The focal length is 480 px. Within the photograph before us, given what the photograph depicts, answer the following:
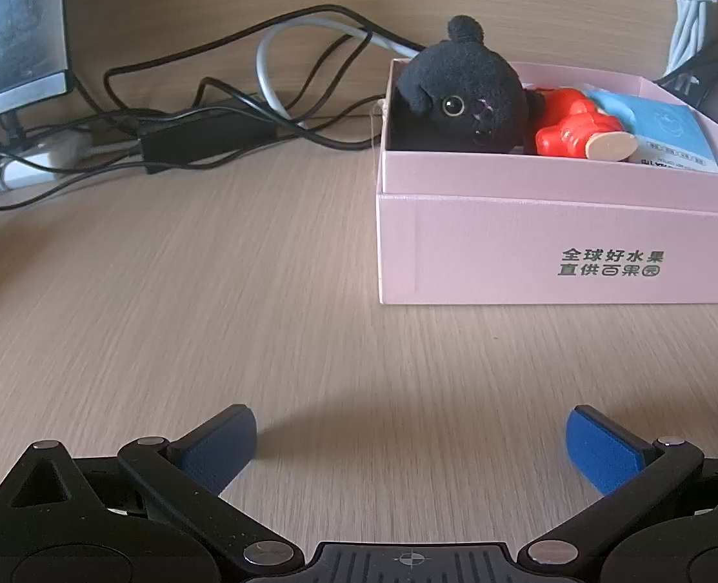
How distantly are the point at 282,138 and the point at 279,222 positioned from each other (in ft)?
0.435

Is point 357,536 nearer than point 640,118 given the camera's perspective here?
Yes

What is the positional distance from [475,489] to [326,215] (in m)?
0.181

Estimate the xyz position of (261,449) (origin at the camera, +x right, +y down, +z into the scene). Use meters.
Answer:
(-0.033, 0.052, 0.153)

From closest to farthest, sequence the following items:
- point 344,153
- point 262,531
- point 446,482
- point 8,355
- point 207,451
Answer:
point 262,531, point 207,451, point 446,482, point 8,355, point 344,153

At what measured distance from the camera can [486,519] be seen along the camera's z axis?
0.415ft

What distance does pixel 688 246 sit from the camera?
0.566 ft

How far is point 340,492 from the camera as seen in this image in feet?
0.455

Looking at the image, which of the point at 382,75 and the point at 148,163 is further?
the point at 382,75

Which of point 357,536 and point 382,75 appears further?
point 382,75

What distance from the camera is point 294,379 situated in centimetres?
17.7

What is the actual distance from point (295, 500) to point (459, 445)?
2.18 inches

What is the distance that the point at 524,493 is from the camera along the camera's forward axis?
13.2 centimetres

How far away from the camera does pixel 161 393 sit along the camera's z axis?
6.86 inches

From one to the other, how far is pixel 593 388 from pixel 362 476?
0.090 m

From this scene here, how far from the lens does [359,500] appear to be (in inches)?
5.36

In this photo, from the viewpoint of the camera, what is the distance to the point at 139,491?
8.1cm

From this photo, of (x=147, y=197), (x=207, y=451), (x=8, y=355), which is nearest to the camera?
(x=207, y=451)

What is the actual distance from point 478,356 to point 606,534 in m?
0.121

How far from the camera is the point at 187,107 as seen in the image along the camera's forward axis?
0.411m

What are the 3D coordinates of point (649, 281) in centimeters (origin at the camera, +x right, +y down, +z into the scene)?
(12.8, -0.5, 18.6)

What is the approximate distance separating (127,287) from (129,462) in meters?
0.169

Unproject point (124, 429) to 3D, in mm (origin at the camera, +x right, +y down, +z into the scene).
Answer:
(-89, 51, 160)
